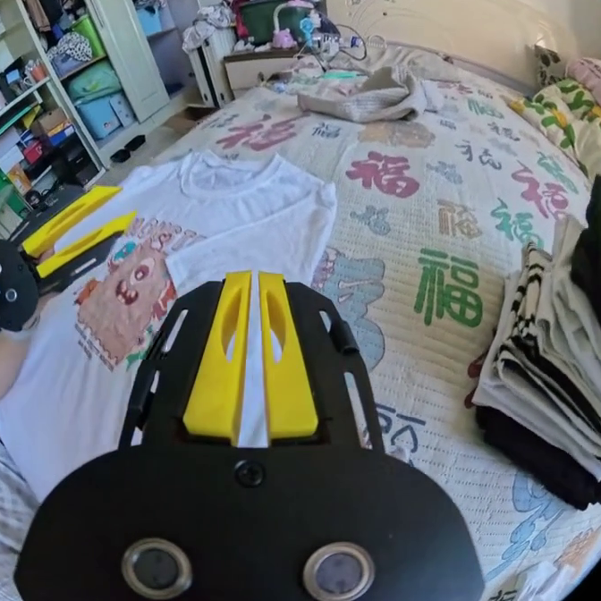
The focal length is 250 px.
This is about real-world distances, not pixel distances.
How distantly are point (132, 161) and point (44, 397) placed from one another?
186.8 centimetres

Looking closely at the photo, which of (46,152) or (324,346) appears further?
(46,152)

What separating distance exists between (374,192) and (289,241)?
0.549ft

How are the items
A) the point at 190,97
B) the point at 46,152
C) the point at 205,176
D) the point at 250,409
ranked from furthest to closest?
the point at 190,97, the point at 46,152, the point at 205,176, the point at 250,409

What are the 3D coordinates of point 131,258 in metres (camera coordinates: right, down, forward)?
(-0.261, -0.063, 0.328)

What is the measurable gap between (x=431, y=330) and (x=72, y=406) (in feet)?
1.455

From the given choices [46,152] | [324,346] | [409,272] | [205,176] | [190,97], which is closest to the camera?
[324,346]

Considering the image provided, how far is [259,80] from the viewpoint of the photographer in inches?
44.35

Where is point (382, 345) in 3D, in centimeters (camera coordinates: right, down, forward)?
(8.6, 4.7, 25.6)

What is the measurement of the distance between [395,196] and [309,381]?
37.7cm

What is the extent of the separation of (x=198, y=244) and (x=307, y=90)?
2.321 feet

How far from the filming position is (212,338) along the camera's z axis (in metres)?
0.080

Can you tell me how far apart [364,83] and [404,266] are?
60.6 cm

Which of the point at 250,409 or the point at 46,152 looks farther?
the point at 46,152

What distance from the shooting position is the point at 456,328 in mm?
261

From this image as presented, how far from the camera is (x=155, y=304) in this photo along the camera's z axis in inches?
11.30

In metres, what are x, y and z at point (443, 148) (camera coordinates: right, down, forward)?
(0.319, -0.307, 0.435)

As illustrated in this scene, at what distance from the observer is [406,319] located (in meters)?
0.268

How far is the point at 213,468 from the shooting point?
46 mm

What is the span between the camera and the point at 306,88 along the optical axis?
657 mm

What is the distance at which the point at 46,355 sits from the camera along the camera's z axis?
0.811 ft

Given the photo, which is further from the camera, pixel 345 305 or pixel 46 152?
pixel 46 152

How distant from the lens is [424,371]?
24.3 cm
